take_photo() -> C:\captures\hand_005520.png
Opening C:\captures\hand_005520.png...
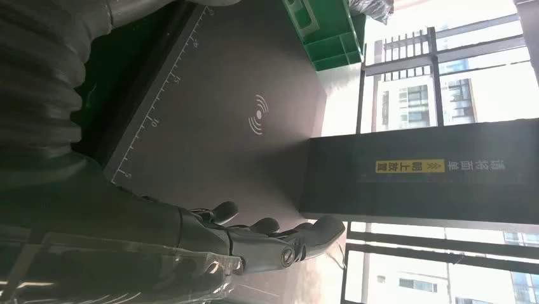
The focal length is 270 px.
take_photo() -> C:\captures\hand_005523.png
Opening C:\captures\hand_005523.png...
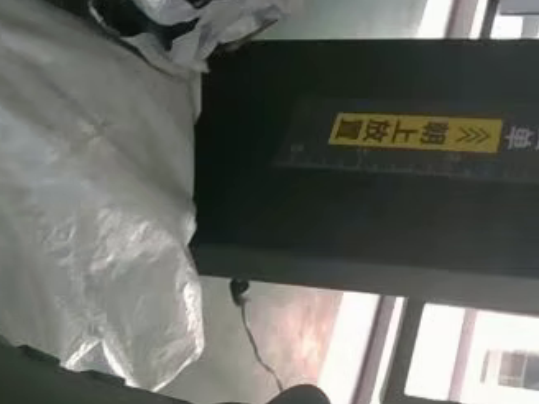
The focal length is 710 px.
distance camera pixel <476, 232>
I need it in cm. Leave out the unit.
32.1

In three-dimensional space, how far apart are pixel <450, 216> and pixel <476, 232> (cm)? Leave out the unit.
1.5

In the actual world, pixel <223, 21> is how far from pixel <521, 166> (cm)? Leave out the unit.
15.0

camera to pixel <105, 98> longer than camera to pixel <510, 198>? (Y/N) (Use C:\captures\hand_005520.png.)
N

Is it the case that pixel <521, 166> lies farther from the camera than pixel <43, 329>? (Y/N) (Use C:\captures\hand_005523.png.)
Y

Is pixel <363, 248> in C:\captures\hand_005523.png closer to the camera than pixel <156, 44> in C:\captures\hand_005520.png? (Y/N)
N

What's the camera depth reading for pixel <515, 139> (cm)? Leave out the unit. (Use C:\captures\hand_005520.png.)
34.7

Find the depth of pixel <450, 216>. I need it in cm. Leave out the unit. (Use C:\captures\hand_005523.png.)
32.9

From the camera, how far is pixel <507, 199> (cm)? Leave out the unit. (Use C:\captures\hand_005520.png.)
32.3

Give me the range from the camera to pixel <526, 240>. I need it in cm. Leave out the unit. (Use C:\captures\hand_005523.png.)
30.8

